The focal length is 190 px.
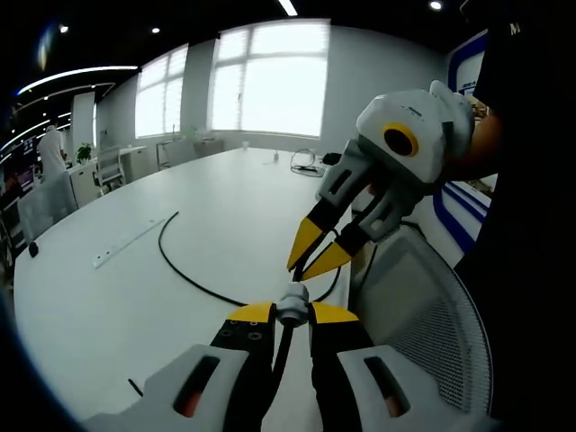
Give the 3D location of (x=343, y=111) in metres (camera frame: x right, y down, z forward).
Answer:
(0.646, -1.336, 2.039)

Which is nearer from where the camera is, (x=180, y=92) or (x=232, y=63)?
(x=232, y=63)

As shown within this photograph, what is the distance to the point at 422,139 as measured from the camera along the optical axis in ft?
0.304

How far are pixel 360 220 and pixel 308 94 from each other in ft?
8.304

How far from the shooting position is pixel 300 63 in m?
1.914

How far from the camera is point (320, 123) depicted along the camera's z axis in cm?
219.5

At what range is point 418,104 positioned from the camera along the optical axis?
0.089 metres

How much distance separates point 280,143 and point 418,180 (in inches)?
100.73

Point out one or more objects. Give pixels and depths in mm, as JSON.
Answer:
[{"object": "gland", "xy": [292, 305], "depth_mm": 108}]

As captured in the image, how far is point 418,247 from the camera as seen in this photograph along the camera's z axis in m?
0.262

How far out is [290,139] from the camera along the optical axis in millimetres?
2410

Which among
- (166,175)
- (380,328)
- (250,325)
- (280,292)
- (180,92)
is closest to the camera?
(250,325)

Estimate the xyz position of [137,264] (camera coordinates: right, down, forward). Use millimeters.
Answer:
(-376, 111, 343)

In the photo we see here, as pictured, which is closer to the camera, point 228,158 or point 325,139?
point 228,158

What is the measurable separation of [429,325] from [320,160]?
165.9 centimetres

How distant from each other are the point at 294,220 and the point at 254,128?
236.9cm

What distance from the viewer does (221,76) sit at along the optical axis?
2.239m

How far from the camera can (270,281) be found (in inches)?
14.88
